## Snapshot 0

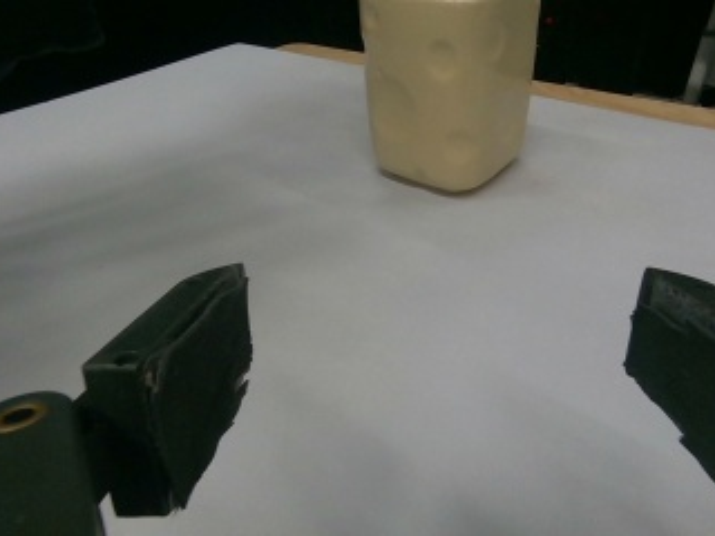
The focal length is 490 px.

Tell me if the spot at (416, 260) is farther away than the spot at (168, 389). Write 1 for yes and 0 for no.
1
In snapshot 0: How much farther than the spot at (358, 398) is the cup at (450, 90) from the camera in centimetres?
6.5
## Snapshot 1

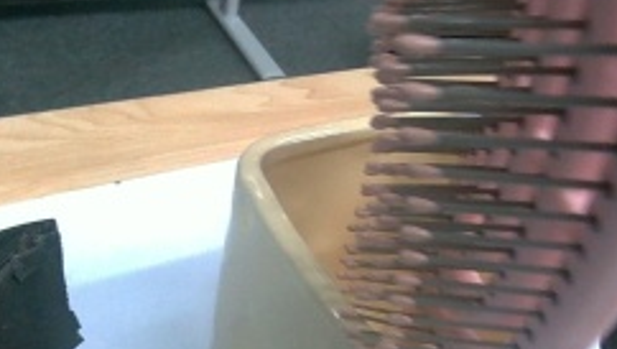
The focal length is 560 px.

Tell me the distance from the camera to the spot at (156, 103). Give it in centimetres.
37.0
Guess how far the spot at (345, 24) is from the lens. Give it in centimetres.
191.0
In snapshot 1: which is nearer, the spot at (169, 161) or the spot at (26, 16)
spot at (169, 161)
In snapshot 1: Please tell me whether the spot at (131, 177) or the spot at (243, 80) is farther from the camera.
spot at (243, 80)
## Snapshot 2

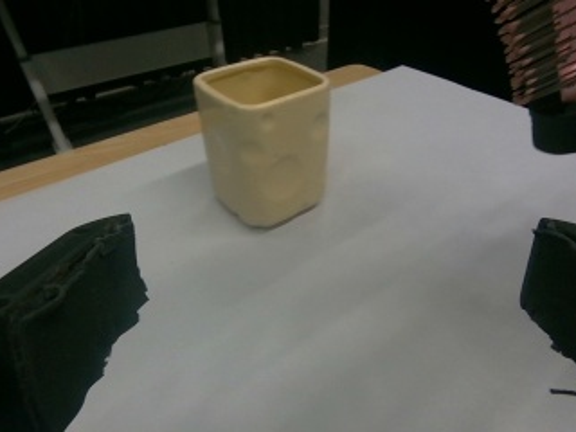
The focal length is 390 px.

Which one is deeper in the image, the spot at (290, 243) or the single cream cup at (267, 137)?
spot at (290, 243)
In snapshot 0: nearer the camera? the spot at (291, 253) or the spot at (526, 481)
spot at (526, 481)
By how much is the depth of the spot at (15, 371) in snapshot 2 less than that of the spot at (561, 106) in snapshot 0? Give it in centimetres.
34.3
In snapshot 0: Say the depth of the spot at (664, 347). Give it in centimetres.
8.0
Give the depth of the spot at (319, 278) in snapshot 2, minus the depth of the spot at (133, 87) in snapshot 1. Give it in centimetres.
-112.2
